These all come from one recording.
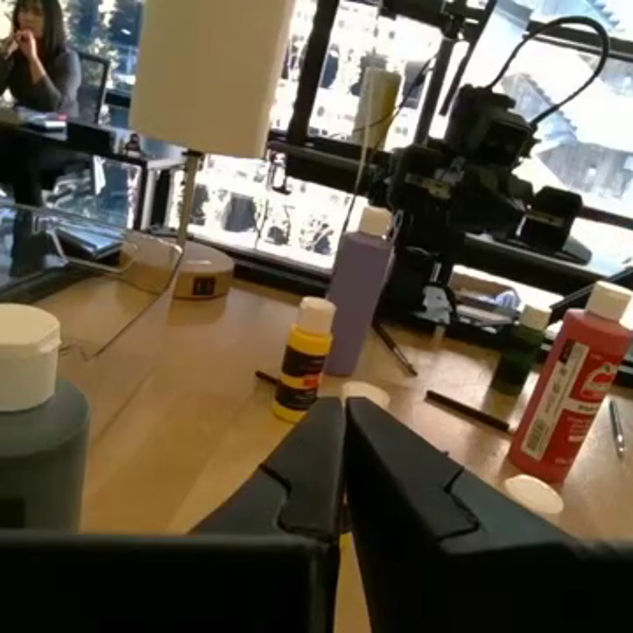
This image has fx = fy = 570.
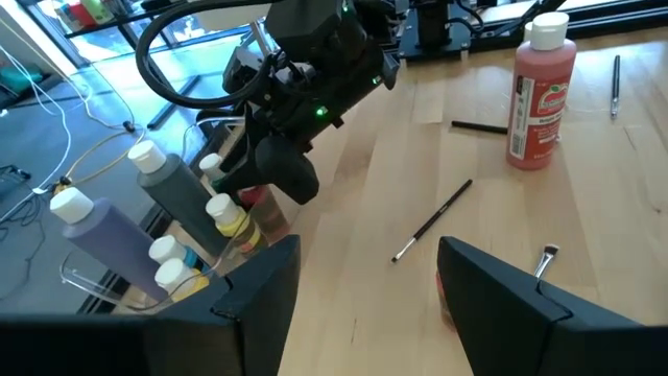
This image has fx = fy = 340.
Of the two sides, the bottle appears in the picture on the right.
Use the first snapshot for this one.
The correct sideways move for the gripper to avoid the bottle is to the left.
